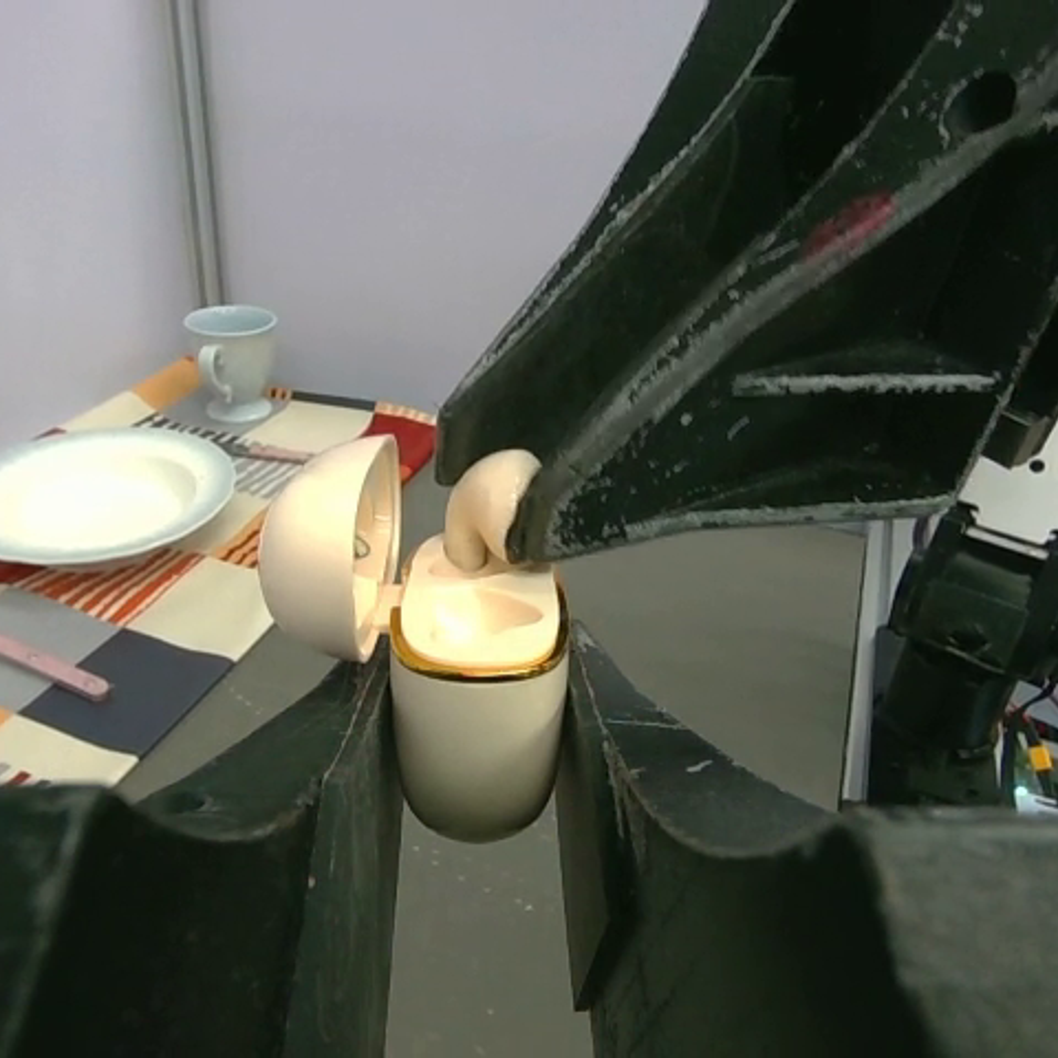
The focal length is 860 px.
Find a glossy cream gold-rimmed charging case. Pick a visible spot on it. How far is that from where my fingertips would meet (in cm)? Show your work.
Where the fingertips would meet: at (479, 641), depth ≈ 14.9 cm
Glossy cream gold-rimmed charging case: at (479, 640), depth ≈ 10.5 cm
Ahead = object depth − fingertip depth = 10.5 − 14.9 = -4.4 cm
Right of the fingertips ≈ 0.0 cm
Down from the fingertips ≈ -0.6 cm
Distance = √(ahead² + right² + down²) = √((-4.4)² + 0.0² + (-0.6)²) = 4.4 cm
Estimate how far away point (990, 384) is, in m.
0.130
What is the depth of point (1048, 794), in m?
0.494
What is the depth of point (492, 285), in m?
0.827
